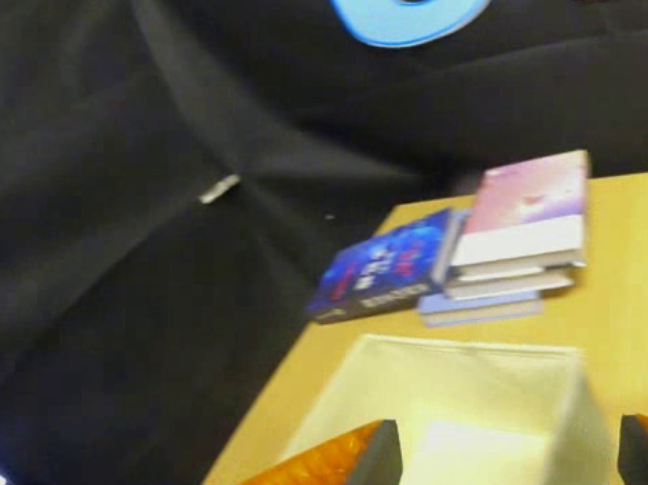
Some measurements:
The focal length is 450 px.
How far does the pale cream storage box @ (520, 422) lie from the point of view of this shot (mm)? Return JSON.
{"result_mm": 342}
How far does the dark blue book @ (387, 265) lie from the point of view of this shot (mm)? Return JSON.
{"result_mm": 648}
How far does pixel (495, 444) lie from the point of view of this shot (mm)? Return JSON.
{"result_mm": 368}
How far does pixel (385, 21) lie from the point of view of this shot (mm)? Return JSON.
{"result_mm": 706}
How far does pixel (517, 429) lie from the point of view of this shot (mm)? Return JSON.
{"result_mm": 355}
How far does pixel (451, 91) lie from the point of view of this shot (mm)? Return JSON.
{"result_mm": 742}
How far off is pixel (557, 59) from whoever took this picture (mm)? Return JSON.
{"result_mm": 595}
